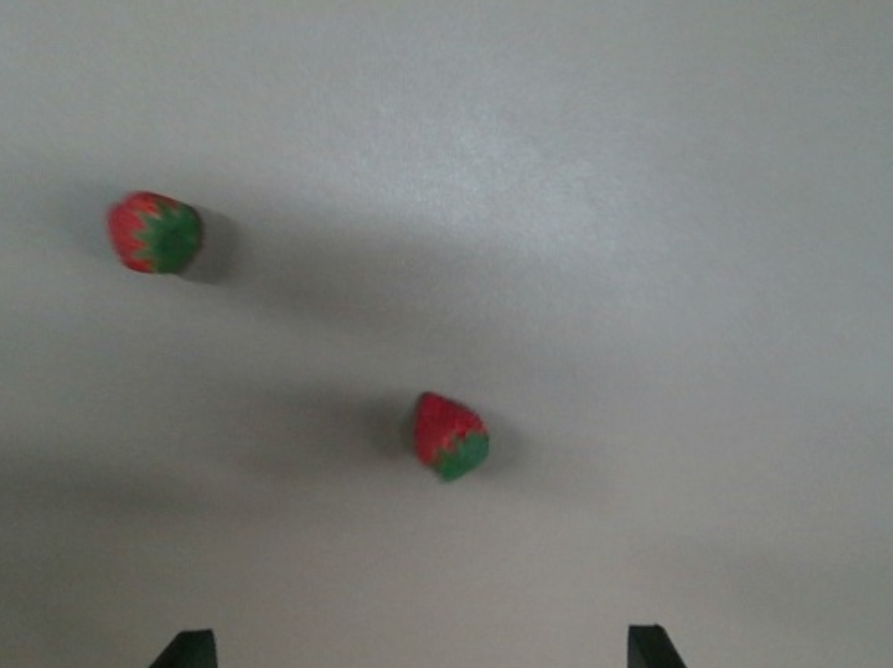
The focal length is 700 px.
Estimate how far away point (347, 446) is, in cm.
31.9
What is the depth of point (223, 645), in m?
0.337
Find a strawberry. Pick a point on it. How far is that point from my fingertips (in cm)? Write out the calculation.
Where the fingertips would meet: pixel (424, 640), depth ~ 16.4 cm
Strawberry: pixel (155, 230), depth ~ 26.2 cm
Forward = object depth - fingertip depth = 26.2 - 16.4 = 9.8 cm
Right of the fingertips ~ -10.8 cm
Down from the fingertips ~ -11.9 cm
Distance = sqrt(forward**2 + right**2 + down**2) = sqrt(9.8**2 + (-10.8)**2 + (-11.9)**2) = 18.8 cm
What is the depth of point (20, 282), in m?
0.290
